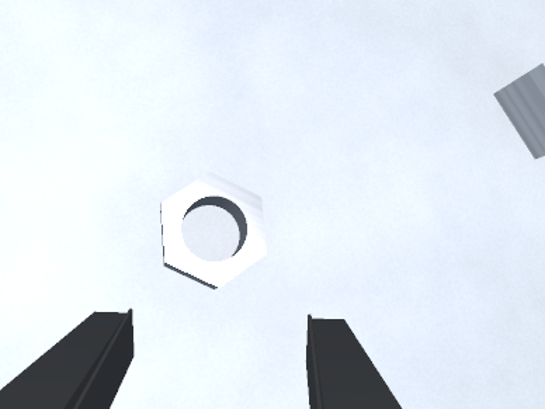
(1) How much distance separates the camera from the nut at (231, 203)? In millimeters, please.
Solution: 147
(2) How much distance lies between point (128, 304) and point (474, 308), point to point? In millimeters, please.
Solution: 100
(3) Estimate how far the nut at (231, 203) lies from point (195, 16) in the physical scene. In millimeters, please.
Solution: 60
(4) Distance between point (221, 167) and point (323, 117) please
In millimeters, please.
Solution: 35
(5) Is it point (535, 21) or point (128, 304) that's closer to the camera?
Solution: point (128, 304)
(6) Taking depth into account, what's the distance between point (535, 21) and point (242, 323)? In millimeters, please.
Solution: 142
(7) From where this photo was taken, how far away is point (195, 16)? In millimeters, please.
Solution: 166
